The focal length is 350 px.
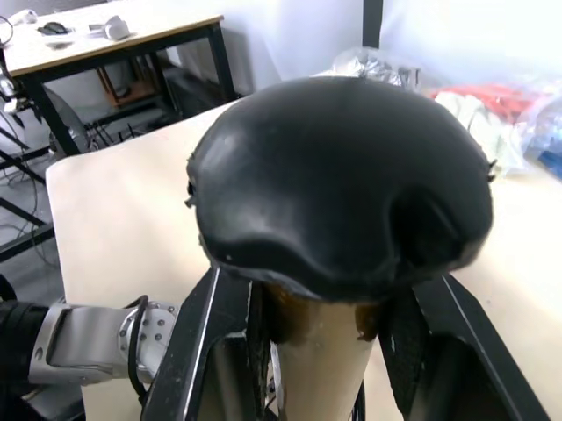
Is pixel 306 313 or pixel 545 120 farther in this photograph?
pixel 545 120

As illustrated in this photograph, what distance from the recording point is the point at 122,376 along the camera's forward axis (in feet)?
0.92

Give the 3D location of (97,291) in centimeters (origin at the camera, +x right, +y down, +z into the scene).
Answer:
(-23.7, 10.7, 44.3)

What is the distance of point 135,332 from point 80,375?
2.31 inches

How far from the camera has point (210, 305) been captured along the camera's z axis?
0.207ft

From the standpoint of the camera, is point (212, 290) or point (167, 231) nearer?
point (212, 290)

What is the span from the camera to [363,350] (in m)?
0.08

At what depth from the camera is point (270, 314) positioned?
0.07 m

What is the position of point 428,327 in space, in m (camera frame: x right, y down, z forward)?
(0.026, 0.021, 0.059)

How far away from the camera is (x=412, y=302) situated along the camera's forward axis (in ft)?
0.21

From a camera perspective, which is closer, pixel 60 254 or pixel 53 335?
pixel 53 335

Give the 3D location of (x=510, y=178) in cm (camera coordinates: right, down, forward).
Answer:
(34.4, -4.7, 49.7)

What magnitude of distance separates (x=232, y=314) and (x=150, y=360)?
251mm

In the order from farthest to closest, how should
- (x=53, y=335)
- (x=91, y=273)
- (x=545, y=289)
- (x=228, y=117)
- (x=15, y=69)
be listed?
(x=15, y=69)
(x=91, y=273)
(x=545, y=289)
(x=53, y=335)
(x=228, y=117)

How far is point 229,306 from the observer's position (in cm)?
6.3

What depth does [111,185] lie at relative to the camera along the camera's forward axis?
2.095 feet

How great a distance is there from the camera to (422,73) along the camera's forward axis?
70.5 centimetres

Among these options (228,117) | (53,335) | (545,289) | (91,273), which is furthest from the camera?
(91,273)

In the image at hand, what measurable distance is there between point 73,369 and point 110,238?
28.2 cm

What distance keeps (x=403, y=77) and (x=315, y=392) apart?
737 mm

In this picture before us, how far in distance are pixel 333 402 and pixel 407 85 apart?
28.60 inches

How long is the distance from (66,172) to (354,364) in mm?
778

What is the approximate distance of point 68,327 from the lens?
27.8 centimetres
